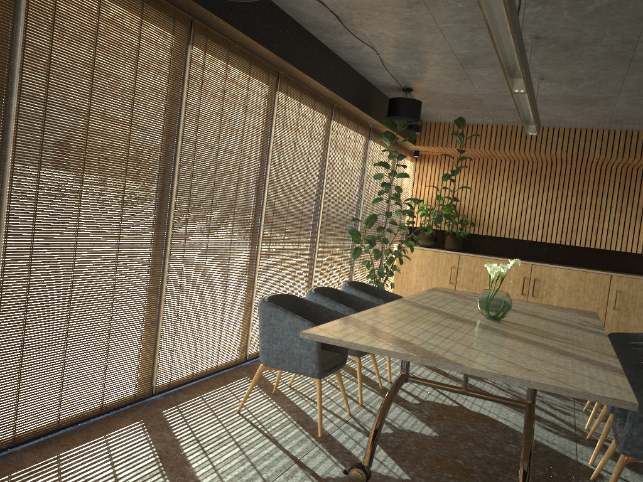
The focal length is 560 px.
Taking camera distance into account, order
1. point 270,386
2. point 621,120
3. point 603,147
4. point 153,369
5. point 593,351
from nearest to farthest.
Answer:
1. point 593,351
2. point 153,369
3. point 270,386
4. point 621,120
5. point 603,147

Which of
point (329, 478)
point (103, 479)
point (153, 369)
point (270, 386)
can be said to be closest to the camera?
point (103, 479)

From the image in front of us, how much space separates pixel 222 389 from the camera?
4.97m

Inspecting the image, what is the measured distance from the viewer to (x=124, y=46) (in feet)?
12.4

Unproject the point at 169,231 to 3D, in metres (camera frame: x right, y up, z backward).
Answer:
(-1.23, 0.08, -4.50)

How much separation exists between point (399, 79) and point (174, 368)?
456 cm

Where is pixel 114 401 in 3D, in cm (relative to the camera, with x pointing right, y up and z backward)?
(-154, -119, -414)

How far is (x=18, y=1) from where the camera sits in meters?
3.08

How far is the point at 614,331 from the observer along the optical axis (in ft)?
29.7

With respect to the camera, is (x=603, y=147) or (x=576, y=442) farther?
(x=603, y=147)

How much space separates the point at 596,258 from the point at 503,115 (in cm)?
337

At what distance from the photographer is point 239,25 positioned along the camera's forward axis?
180 inches

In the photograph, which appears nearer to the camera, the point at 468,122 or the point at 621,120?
the point at 621,120

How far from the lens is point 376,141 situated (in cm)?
873

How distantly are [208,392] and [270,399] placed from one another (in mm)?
538

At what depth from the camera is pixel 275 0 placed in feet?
16.2

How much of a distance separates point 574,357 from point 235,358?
3271 millimetres

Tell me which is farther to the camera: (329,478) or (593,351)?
(593,351)

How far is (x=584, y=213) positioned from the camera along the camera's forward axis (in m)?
9.98

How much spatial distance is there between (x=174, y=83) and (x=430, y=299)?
10.4ft

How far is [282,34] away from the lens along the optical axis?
17.1 ft

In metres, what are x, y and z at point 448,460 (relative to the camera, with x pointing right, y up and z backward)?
(0.92, -1.58, -4.02)

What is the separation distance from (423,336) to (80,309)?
90.4 inches
